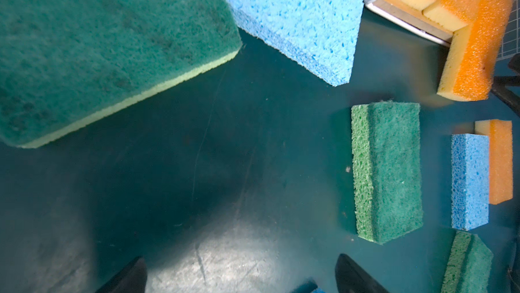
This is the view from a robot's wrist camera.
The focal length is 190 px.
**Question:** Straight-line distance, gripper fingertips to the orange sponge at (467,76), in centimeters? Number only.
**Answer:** 30.8

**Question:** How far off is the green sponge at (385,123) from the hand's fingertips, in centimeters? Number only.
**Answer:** 15.0

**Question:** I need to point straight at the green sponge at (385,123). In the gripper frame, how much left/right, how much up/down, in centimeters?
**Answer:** 11.9 right, then 3.1 up

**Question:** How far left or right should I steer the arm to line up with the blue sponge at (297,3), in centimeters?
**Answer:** 3.8 right

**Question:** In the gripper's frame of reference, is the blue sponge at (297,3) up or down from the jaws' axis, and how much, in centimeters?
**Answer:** 10.9 up

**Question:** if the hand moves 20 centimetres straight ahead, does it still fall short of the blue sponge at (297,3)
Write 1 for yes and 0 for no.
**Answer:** 0

